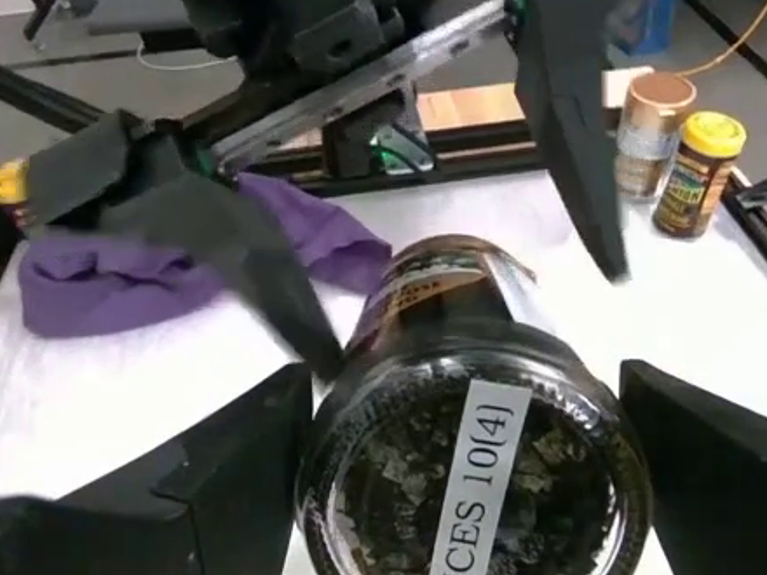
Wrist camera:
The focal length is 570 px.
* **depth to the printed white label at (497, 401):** 8.0 centimetres.
